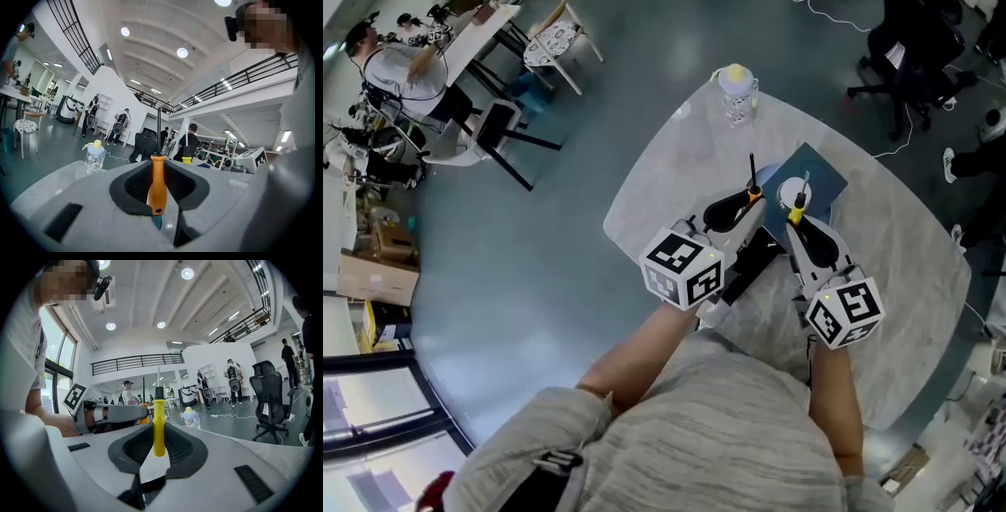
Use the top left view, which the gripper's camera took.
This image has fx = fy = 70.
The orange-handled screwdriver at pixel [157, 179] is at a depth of 0.3 ft.
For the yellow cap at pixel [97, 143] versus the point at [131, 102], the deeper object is the point at [131, 102].
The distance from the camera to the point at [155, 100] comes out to 18.6 ft.
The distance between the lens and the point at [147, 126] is 17.8 ft.
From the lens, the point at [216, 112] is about 6.4 ft away.
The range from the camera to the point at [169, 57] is 12.0 ft.
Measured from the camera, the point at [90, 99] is 9.5 ft away.
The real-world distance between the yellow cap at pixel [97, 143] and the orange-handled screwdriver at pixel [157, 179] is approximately 1.1 ft.
